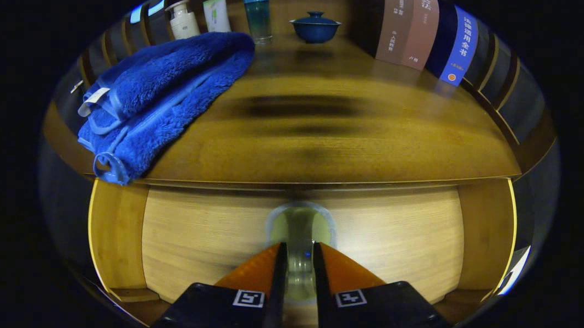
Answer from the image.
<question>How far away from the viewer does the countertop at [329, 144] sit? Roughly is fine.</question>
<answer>10 cm or so.</answer>
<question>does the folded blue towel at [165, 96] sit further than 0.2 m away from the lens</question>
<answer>No.</answer>
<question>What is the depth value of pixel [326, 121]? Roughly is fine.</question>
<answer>I'd estimate 11 cm.</answer>
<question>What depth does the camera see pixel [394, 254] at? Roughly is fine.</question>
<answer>Maybe 9 cm.</answer>
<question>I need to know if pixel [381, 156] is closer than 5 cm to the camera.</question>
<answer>No.</answer>
